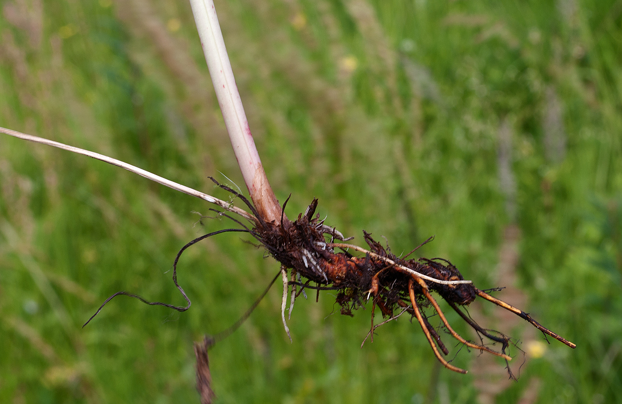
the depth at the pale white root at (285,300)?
The depth of the pale white root at (285,300) is 149 mm.
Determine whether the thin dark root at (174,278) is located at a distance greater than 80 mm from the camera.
Yes.
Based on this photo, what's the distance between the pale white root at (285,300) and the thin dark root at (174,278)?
The vector from the pale white root at (285,300) to the thin dark root at (174,278) has a length of 25 mm.
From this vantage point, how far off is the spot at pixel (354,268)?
Measured from the camera, the spot at pixel (354,268) is 148 mm away.
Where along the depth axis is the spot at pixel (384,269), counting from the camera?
The camera sees the spot at pixel (384,269) at a depth of 148 mm.
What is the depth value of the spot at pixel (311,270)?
Along the camera's viewing axis, the spot at pixel (311,270) is 146 mm out.
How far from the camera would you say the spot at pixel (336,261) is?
Looking through the camera, the spot at pixel (336,261) is about 148 mm away.
